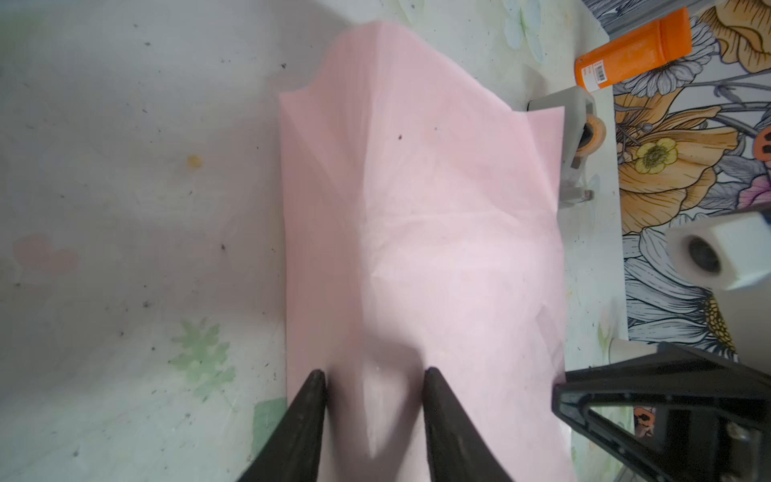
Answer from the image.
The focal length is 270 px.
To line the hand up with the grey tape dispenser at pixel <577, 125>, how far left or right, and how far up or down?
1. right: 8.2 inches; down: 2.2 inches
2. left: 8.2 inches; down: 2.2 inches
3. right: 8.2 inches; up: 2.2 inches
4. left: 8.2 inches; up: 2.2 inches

3

